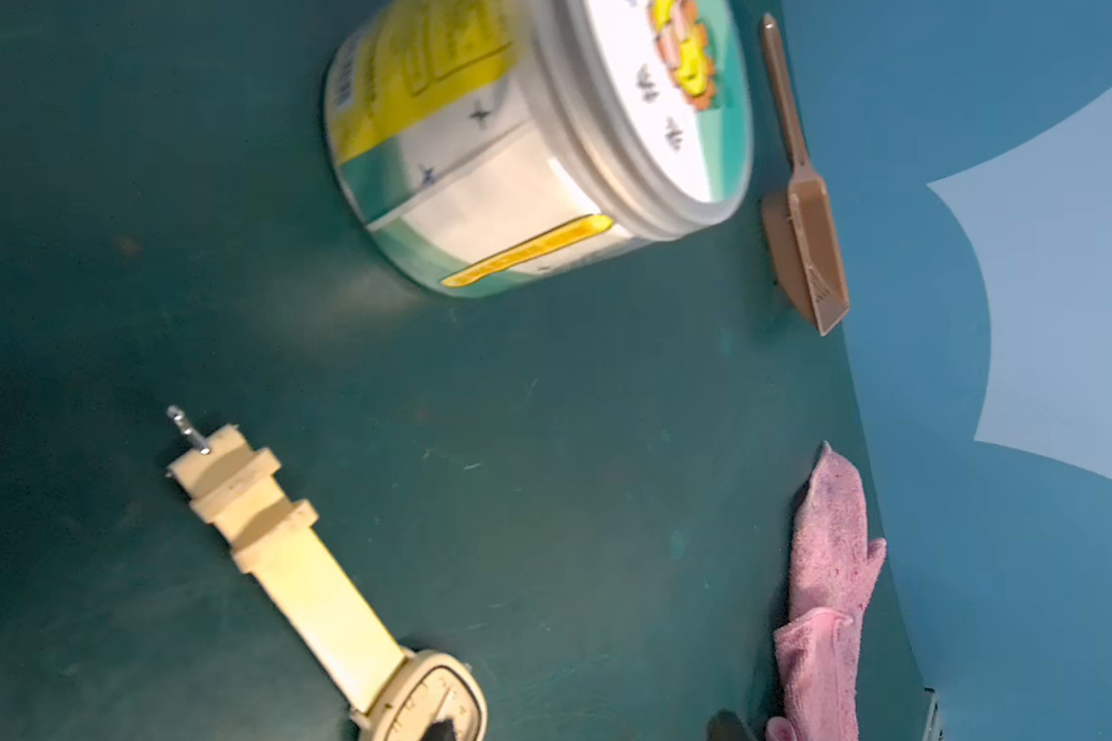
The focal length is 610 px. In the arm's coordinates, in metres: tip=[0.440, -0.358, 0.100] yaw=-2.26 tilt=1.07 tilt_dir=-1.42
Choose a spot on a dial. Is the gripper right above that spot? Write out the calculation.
Dial: pixel (411, 700)
Spot straight below the gripper: (316, 664)
Error right in the picture ≈ 0.027 m
Error up in the picture ≈ -0.012 m
Picture right, in the arm's axes = (cos(yaw), sin(yaw)) = (cos(-2.26), sin(-2.26)) = (-0.636, -0.772)
Picture up, in the arm's axes = (-sin(yaw), cos(yaw)) = (0.772, -0.636)
Move = error right × picture right + error up × picture up = 0.027 × (-0.636, -0.772) + (-0.012) × (0.772, -0.636) = (-0.026, -0.013) m
Target = tip + move = (0.440, -0.358) + (-0.026, -0.013) = (0.414, -0.371) m
Distance to move = √((-0.026)² + (-0.013)²) = 0.029 m
Lined up (within 0.02 m)? 0.029 ≥ 0.02, so no
